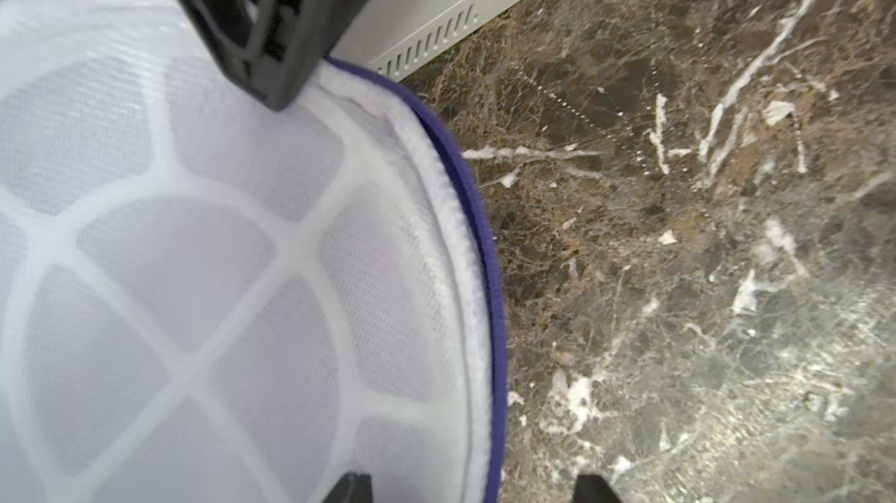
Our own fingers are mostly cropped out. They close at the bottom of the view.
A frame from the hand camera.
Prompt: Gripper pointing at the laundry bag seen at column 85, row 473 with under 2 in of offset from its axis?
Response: No.

